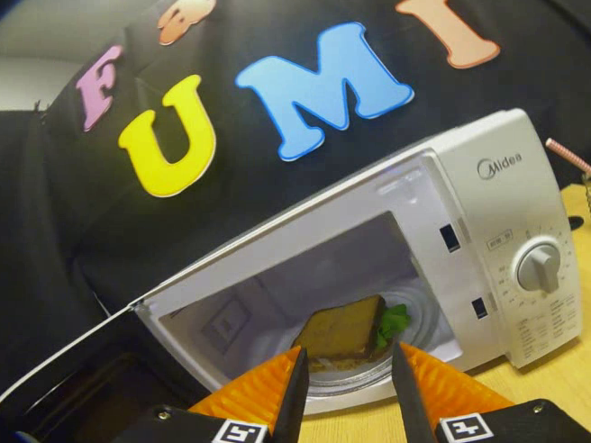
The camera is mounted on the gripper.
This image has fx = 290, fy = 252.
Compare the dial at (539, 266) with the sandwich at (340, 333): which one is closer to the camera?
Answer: the dial
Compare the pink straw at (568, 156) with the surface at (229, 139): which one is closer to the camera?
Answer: the pink straw at (568, 156)
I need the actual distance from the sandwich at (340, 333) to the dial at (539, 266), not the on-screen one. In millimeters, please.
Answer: 228 mm
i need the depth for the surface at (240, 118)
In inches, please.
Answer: 25.9 in
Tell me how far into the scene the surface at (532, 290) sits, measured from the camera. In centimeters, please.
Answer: 15.1 cm
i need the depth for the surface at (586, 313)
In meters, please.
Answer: 0.174 m
